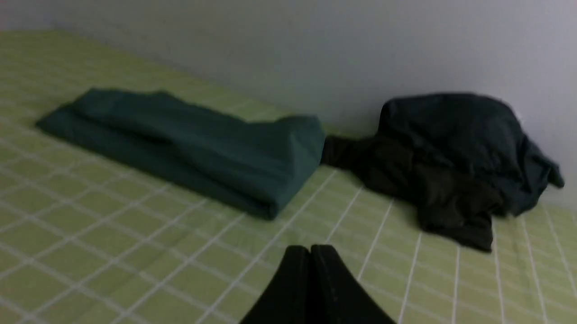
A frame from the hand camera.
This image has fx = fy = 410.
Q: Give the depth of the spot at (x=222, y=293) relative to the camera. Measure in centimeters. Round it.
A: 35 cm.
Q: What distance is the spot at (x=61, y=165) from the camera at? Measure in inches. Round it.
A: 19 in.
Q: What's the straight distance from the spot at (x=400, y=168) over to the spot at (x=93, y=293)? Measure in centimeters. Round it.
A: 42 cm.
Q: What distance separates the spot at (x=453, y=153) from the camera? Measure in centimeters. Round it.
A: 61 cm.
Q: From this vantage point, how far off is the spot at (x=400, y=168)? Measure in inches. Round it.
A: 23 in.
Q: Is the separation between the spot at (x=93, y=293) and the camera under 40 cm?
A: Yes.
